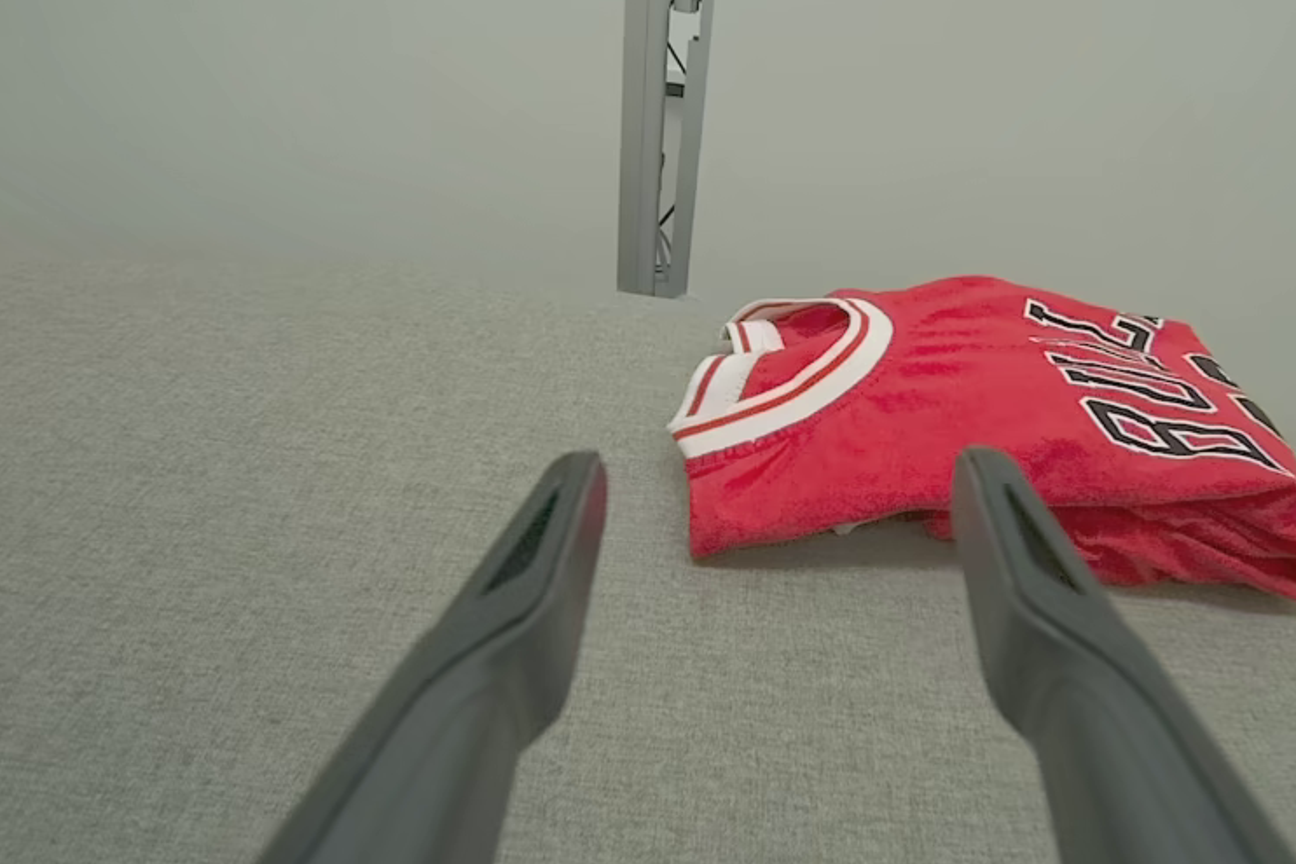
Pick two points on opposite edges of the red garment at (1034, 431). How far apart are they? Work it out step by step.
Physical span ≈ 22.4 cm
Endpoints: (681, 405), (1291, 451)
Span in the image = √((1291 − 681)² + (451 − 405)²) = 612 px
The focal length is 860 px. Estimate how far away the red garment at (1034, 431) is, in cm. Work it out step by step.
Depth = focal length × physical span ÷ span in the image = 860 × 22.4 ÷ 612 = 31.5 cm
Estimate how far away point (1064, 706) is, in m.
0.076
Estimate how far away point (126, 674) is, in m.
0.223
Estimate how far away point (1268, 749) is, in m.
0.262
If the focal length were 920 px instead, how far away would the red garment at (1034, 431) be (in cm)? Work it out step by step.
Depth = focal length × physical span ÷ span in the image = 920 × 22.4 ÷ 612 = 33.7 cm
